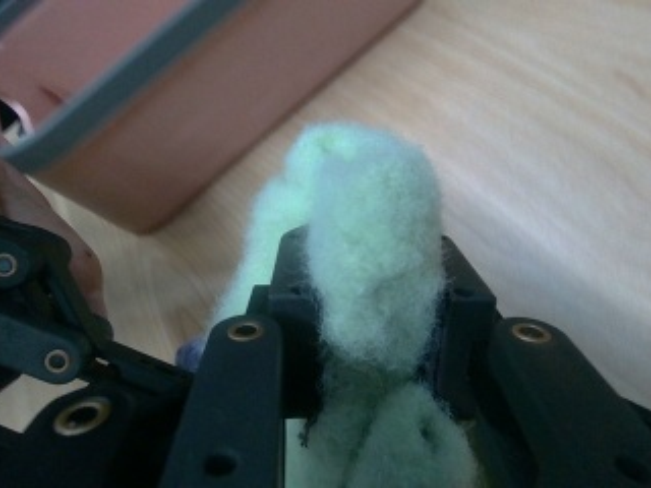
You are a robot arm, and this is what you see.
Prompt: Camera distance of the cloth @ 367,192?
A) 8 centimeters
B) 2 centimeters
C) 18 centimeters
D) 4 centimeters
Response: A)

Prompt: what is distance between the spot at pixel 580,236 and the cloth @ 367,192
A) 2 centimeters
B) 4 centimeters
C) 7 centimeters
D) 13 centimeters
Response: D)

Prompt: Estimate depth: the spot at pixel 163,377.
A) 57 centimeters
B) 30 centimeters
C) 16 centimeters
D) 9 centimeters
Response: D)

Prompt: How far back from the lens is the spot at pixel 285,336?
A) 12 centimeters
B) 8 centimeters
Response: B)

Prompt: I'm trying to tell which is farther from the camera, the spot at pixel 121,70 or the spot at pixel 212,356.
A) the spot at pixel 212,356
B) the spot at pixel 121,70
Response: B)

